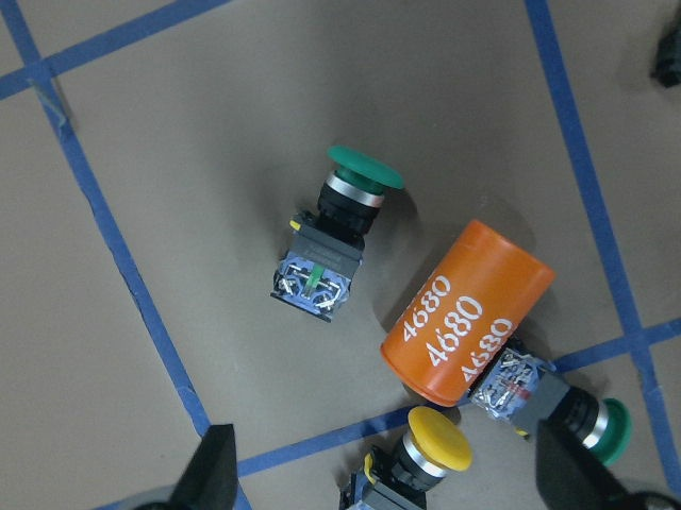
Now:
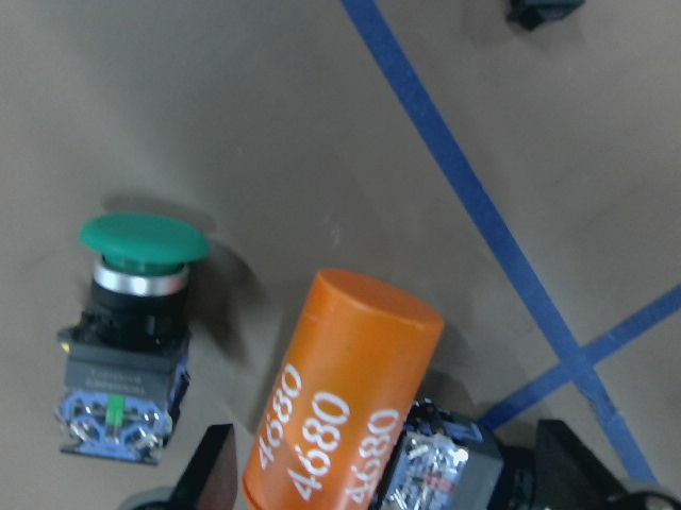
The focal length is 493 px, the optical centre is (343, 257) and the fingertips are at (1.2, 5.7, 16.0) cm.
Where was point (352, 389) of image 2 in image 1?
[488, 298]
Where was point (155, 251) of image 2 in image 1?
[376, 173]
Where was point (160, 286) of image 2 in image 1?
[368, 200]
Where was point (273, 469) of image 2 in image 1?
[414, 341]
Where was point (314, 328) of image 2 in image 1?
[467, 253]
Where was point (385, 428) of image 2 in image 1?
[501, 333]
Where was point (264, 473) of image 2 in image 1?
[405, 344]
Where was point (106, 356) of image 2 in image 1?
[323, 238]
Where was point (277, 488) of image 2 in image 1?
[414, 354]
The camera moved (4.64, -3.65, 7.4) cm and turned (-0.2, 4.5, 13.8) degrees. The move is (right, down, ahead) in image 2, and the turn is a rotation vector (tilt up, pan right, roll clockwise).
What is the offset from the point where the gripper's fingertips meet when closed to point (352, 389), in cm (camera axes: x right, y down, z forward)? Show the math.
In image 1: (488, 298)
Lens distortion: small
With the camera's turn undone = (488, 298) rotated by (0.2, -4.5, -13.8) degrees = (452, 265)
Shift in y = 265 - 389 = -124 px
Pixels from centre = 265 - 257 = 8 px
Depth = (focal length * move down - pixels from centre * move ahead) / shift = (493 * (-3.65) - 8 * 7.4) / (-124) = (-1799.45 - 59.2) / (-124) = -1858.65 / (-124) = 15.0 cm
Right of the camera = (x - centre x) * depth / focal length = (352 - 343) * 15.0 / 493 = 0.3 cm
Down from the camera = (y - centre y) * depth / focal length = (389 - 257) * 15.0 / 493 = 4.0 cm
Offset = (right, down, depth) - fingertips = (0.3, 4.0, 15.0) - (1.2, 5.7, 16.0) = (-0.9, -1.7, -1.0) cm
Between the fingers? no
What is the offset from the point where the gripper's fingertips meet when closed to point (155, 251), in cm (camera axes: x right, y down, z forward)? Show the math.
In image 1: (376, 173)
Lens distortion: small
With the camera's turn undone = (376, 173) rotated by (0.2, -4.5, -13.8) degrees = (316, 170)
Shift in x = 316 - 155 = 161 px
Pixels from centre = 316 - 343 = -27 px
Depth = (focal length * move right - pixels from centre * move ahead) / shift = (493 * 4.64 - (-27) * 7.4) / 161 = (2287.52 - (-199.8)) / 161 = 2487.32 / 161 = 15.4 cm
Right of the camera = (x - centre x) * depth / focal length = (155 - 343) * 15.4 / 493 = -5.9 cm
Down from the camera = (y - centre y) * depth / focal length = (251 - 257) * 15.4 / 493 = -0.2 cm
Offset = (right, down, depth) - fingertips = (-5.9, -0.2, 15.4) - (1.2, 5.7, 16.0) = (-7.1, -5.9, -0.6) cm
Between the fingers? no
